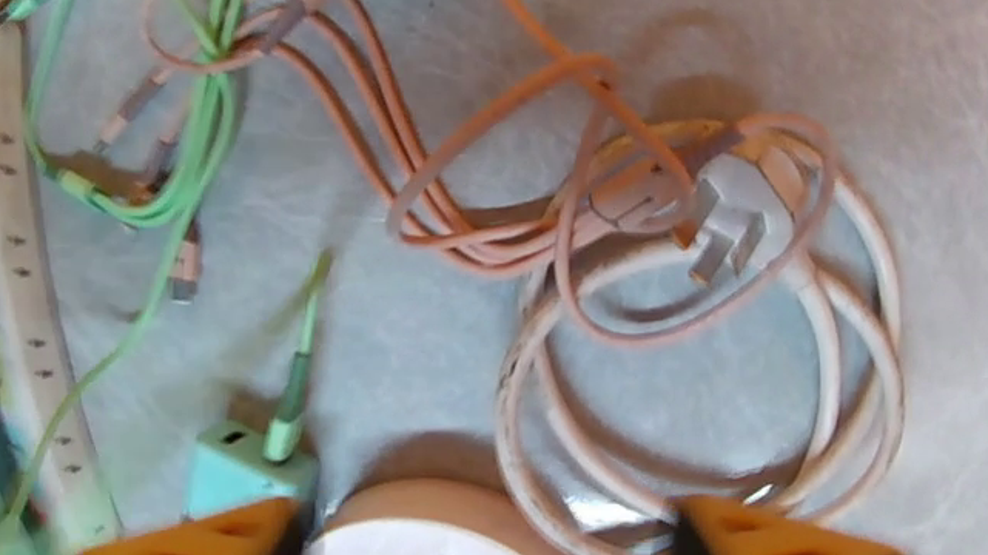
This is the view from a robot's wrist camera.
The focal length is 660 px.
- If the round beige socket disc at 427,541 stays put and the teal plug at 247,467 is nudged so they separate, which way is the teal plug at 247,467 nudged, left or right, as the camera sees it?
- left
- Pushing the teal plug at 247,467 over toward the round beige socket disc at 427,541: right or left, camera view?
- right
